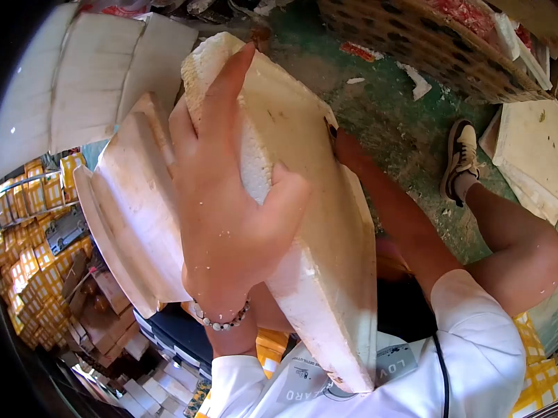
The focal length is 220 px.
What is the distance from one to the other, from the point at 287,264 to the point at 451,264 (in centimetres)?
28.7

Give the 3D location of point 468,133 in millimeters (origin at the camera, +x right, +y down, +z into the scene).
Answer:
(561, -238, 429)

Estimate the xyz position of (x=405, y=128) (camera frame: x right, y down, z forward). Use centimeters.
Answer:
(39.6, -26.5, 56.7)

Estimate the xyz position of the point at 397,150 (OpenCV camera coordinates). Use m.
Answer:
(0.380, -0.193, 0.601)

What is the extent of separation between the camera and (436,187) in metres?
0.584

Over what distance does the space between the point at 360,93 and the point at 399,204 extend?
1.364 feet

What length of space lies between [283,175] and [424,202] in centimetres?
70.8

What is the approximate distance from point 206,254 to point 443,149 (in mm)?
741

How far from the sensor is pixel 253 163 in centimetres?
13.5

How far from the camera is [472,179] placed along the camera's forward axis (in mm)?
419

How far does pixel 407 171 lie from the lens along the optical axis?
0.611m

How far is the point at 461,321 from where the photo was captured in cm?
17.0

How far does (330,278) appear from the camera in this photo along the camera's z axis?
0.268m

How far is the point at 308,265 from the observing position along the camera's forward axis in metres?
0.148

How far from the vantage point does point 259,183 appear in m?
0.138

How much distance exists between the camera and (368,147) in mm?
628
